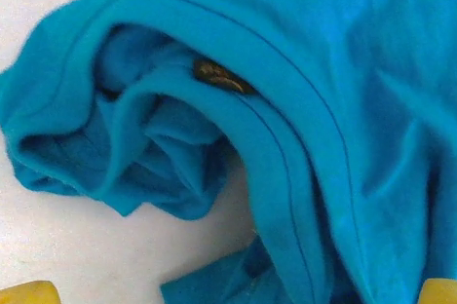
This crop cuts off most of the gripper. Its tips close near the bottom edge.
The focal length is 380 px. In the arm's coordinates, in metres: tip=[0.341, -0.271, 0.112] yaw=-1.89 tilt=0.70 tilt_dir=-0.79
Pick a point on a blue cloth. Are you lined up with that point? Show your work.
Blue cloth: pixel (369, 138)
Where the gripper would land, going straight down: (168, 264)
Gap right in the picture ≈ 0.048 m
Gap up in the picture ≈ 0.045 m
Picture right, in the arm's axes = (cos(yaw), sin(yaw)) = (cos(-1.89), sin(-1.89)) = (-0.314, -0.949)
Picture up, in the arm's axes = (-sin(yaw), cos(yaw)) = (0.949, -0.314)
Move = gap right · picture right + gap up · picture up = 0.048 · (-0.314, -0.949) + 0.045 · (0.949, -0.314) = (0.028, -0.060) m
Goal = tip + move = (0.341, -0.271) + (0.028, -0.060) = (0.369, -0.331) m
Length of the move = √(0.028² + (-0.060)²) = 0.066 m
Lined up (within 0.02 m)? 0.066 ≥ 0.02, so no
